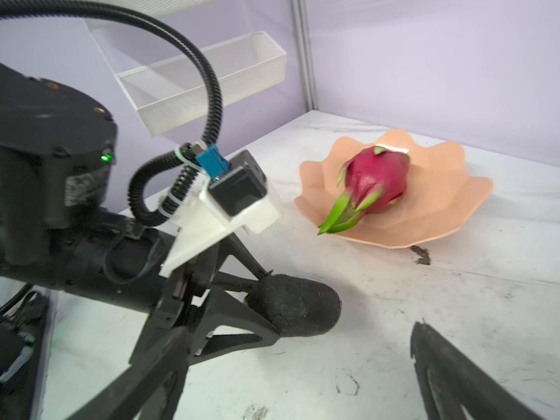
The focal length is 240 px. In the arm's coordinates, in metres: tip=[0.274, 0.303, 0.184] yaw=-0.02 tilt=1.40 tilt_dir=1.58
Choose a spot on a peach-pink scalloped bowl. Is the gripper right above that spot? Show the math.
Peach-pink scalloped bowl: pixel (445, 194)
Where the gripper would land: below the image
Gap right in the image ≈ 0.190 m
Gap up in the image ≈ 0.222 m
Image right, in the arm's axes = (cos(yaw), sin(yaw)) = (cos(-0.02), sin(-0.02)) = (1.000, -0.020)
Image up, in the arm's axes = (-sin(yaw), cos(yaw)) = (0.020, 1.000)
Move = gap right × image right + gap up × image up = 0.190 × (1.000, -0.020) + 0.222 × (0.020, 1.000) = (0.194, 0.218) m
Target = tip + move = (0.274, 0.303) + (0.194, 0.218) = (0.468, 0.521) m
Distance to move = √(0.194² + 0.218²) = 0.292 m
Lined up (within 0.02 m)? 0.292 ≥ 0.02, so no
